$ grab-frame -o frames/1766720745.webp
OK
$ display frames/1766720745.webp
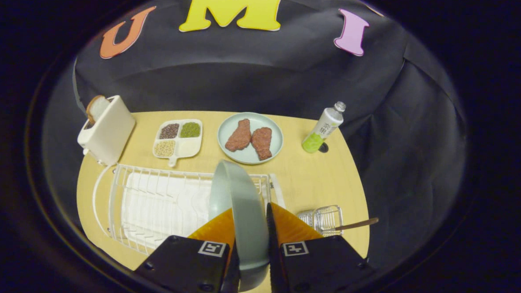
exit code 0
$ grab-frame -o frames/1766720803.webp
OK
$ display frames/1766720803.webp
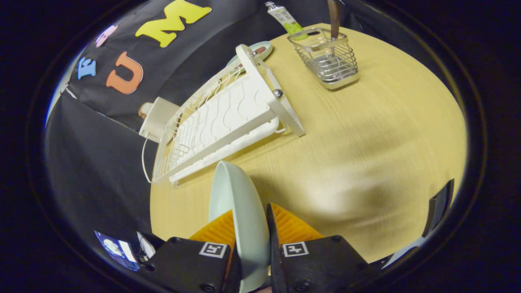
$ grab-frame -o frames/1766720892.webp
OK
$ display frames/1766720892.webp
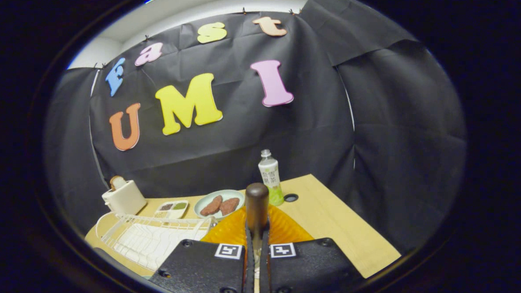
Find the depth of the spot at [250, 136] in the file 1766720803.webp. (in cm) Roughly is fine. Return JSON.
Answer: {"answer_cm": 24}
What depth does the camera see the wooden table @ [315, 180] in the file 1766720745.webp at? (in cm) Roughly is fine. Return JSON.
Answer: {"answer_cm": 41}
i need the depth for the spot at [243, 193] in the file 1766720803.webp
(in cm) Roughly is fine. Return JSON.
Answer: {"answer_cm": 11}
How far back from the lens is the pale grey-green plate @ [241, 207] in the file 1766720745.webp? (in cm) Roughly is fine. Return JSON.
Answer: {"answer_cm": 10}
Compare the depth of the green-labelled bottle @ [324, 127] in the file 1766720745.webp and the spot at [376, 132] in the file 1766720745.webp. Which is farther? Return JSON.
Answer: {"answer": "spot at [376, 132] in the file 1766720745.webp"}
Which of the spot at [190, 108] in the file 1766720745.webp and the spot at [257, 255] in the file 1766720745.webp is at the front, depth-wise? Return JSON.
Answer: {"answer": "spot at [257, 255] in the file 1766720745.webp"}
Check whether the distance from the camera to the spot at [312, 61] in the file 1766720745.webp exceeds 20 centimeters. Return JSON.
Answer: {"answer": true}
